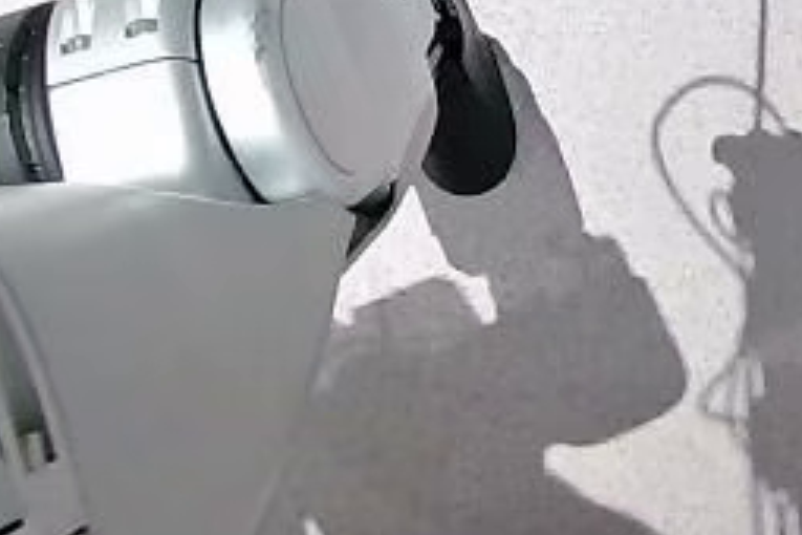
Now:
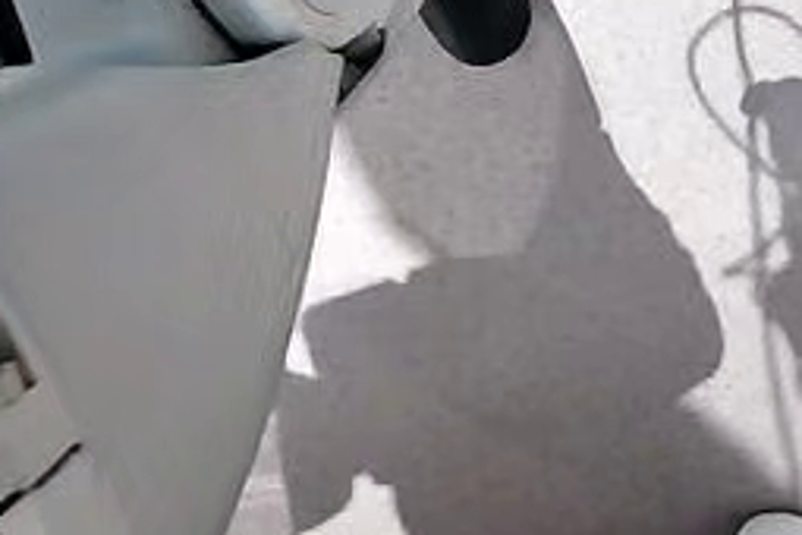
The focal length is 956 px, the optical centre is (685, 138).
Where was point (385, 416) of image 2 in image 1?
out of view
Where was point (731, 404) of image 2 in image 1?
out of view
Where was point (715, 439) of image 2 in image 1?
out of view
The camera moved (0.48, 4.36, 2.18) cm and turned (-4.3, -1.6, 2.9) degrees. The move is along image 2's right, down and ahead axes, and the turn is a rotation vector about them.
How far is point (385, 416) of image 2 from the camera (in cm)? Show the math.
Match in image 1: out of view, so can't triangulate
Depth by eye ≈ 68.7 cm
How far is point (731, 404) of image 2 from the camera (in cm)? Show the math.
Match in image 1: out of view, so can't triangulate
Depth by eye ≈ 71.0 cm
